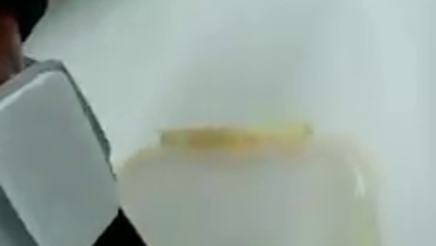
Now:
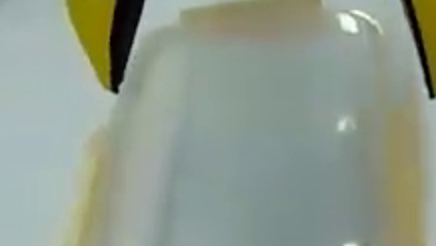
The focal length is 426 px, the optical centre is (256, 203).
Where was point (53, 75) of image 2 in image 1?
hidden
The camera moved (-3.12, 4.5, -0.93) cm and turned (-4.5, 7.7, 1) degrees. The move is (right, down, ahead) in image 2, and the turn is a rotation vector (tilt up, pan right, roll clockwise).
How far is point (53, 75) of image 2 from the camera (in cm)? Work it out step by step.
Same point in image 1: hidden, so can't triangulate
Estimated depth ~ 28.3 cm
